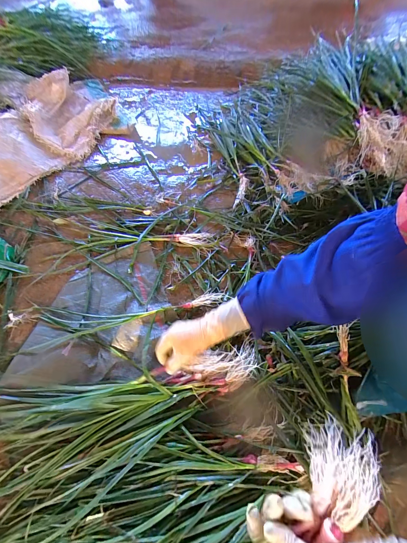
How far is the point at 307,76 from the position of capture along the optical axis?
2.473ft

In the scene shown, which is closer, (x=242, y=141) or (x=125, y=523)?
(x=125, y=523)

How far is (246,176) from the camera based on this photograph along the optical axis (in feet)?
2.65

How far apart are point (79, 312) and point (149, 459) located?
1.123ft

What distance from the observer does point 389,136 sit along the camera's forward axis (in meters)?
0.62

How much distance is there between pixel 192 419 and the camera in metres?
0.49

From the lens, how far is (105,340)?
1.890 feet

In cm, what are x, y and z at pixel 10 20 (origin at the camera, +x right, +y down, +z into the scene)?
(-78.7, -102.3, 104.7)

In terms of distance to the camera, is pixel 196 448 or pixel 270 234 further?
pixel 270 234

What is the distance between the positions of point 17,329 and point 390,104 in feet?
3.51

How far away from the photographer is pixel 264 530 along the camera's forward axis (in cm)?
26.5

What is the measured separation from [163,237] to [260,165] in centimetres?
38.6

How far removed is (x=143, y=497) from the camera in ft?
1.35

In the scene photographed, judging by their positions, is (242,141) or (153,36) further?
(153,36)

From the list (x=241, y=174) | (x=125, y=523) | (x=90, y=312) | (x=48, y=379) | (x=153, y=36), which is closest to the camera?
(x=125, y=523)

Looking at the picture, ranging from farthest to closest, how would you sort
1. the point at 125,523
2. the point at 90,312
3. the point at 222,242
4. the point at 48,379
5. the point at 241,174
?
1. the point at 241,174
2. the point at 222,242
3. the point at 90,312
4. the point at 48,379
5. the point at 125,523

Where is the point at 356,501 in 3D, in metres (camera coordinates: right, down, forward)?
(0.159, 0.239, 0.266)

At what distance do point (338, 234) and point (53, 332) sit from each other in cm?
59.8

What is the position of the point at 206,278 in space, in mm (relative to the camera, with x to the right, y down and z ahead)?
(7, 19, 666)

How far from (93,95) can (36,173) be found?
0.47 meters

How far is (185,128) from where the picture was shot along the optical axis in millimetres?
952

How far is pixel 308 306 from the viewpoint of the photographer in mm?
376

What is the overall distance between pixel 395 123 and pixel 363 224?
501 mm
